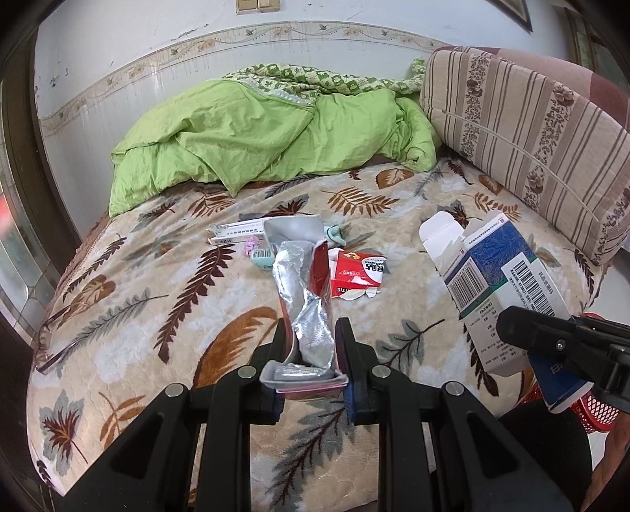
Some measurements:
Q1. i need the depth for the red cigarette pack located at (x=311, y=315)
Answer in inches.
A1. Somewhere near 3.1 in.

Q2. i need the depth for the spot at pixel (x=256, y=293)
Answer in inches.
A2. Somewhere near 12.6 in.

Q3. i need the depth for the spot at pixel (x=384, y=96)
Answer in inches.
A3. Somewhere near 25.6 in.

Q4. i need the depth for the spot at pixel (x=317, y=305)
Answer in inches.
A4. Somewhere near 3.1 in.

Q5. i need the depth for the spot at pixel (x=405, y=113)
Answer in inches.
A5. Somewhere near 26.5 in.

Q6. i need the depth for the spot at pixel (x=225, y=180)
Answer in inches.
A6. Somewhere near 21.5 in.

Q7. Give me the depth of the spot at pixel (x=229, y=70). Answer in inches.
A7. Roughly 26.1 in from the viewpoint.

